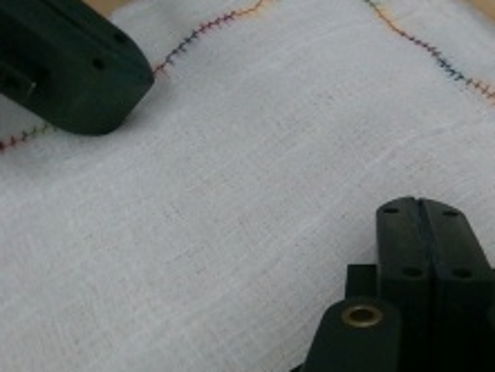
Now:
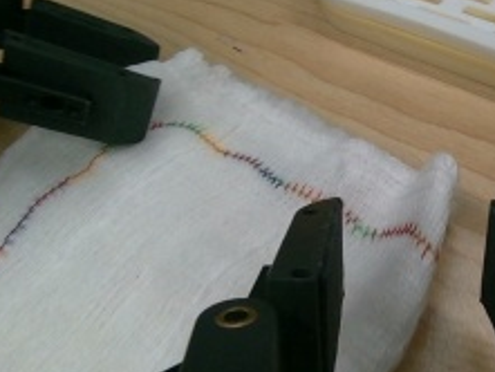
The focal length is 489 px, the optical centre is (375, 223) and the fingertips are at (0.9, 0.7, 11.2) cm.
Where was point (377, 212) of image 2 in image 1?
out of view
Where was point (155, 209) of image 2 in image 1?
[334, 65]
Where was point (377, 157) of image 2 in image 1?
out of view
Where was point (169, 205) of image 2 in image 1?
[343, 66]
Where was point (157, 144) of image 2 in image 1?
[329, 5]
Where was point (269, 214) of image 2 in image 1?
[451, 101]
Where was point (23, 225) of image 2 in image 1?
[185, 48]
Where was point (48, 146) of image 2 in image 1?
out of view
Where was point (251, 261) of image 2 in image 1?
[439, 138]
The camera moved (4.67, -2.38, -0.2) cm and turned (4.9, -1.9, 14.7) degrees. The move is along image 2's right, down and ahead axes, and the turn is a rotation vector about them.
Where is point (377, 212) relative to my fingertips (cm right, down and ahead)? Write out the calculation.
In image 1: out of view, so can't triangulate
Depth by eye ≈ 13.0 cm
Right of the camera = (x - centre x) · depth / focal length = (377 - 375) · 13.0 / 489 = 0.1 cm
Down from the camera = (y - centre y) · depth / focal length = (212 - 223) · 13.0 / 489 = -0.3 cm
Offset = (right, down, depth) - fingertips = (0.1, -0.3, 13.0) - (0.9, 0.7, 11.2) = (-0.8, -1.0, 1.8) cm
Between the fingers? no
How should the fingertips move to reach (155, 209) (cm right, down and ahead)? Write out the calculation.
In image 1: (334, 65)
Lens distortion: small
Without the rotation = (334, 65) rotated by (-4.9, 1.9, -14.7) degrees = (318, 123)
Disparity in x = 318 - 155 = 163 px
Pixels from centre = 318 - 375 = -57 px
Depth = (focal length · move right - pixels from centre · move ahead) / disparity = (489 · 4.67 - (-57) · (-0.2)) / 163 = (2283.63 - 11.4) / 163 = 2272.23 / 163 = 13.9 cm
Right of the camera = (x - centre x) · depth / focal length = (155 - 375) · 13.9 / 489 = -6.3 cm
Down from the camera = (y - centre y) · depth / focal length = (209 - 223) · 13.9 / 489 = -0.4 cm
Offset = (right, down, depth) - fingertips = (-6.3, -0.4, 13.9) - (0.9, 0.7, 11.2) = (-7.2, -1.1, 2.7) cm
Between the fingers? no
